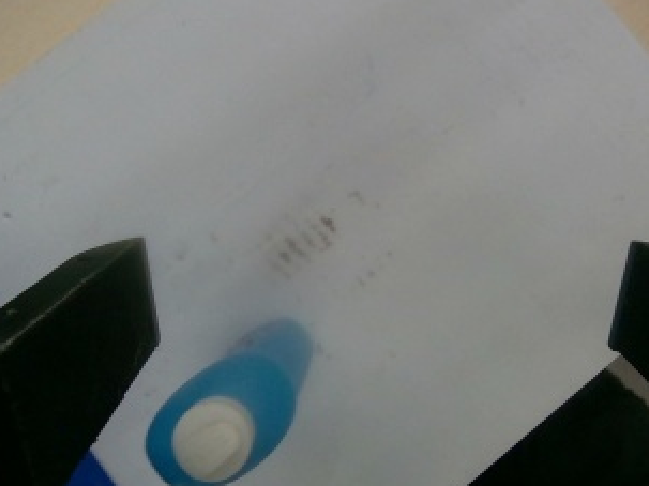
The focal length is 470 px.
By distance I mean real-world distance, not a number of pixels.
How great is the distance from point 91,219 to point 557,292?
1.287ft

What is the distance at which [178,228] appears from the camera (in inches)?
15.25

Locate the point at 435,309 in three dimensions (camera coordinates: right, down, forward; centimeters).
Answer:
(9.2, 5.5, 38.2)

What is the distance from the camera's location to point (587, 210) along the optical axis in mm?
385

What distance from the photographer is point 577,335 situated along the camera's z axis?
380 mm

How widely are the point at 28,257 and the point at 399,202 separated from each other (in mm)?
309

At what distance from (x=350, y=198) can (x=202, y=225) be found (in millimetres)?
124

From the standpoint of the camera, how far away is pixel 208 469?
0.187 meters

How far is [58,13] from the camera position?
0.400m

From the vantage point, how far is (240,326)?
38.2 cm

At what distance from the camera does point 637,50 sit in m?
0.391

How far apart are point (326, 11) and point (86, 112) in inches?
8.69

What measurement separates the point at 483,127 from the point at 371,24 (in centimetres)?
13.0

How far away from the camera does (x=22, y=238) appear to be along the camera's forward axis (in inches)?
15.28

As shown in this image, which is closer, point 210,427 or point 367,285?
point 210,427

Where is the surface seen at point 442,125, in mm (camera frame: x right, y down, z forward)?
(100, -100, 390)

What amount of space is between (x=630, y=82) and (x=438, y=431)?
0.339 meters

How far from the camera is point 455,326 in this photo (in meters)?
0.381

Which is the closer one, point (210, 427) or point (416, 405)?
point (210, 427)

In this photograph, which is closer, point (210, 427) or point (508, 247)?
point (210, 427)

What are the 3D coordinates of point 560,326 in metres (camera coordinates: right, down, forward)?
(0.196, 0.069, 0.380)
